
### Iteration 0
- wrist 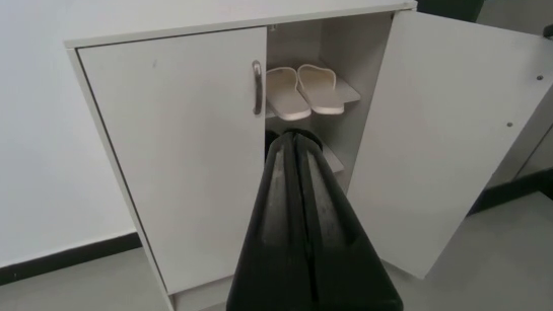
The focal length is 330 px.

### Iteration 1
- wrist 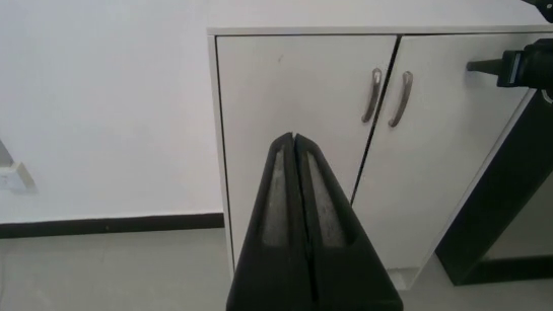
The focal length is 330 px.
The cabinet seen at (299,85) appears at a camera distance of 48 cm.
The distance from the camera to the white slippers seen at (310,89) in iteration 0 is 69 cm.
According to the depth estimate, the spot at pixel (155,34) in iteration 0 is 40 cm from the camera.
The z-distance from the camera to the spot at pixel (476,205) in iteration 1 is 88 cm.
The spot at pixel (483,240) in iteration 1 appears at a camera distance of 86 cm.
